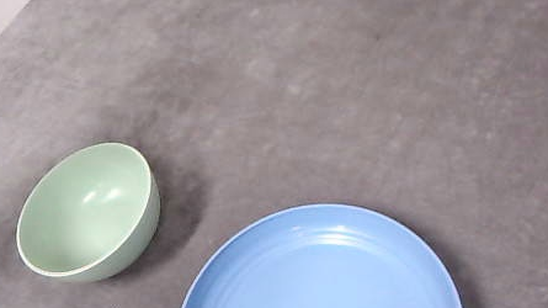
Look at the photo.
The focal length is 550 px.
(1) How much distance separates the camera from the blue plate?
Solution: It's 402 mm away.
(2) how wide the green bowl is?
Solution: Probably around 137 mm.
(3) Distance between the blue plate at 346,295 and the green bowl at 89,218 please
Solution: Close to 271 mm.
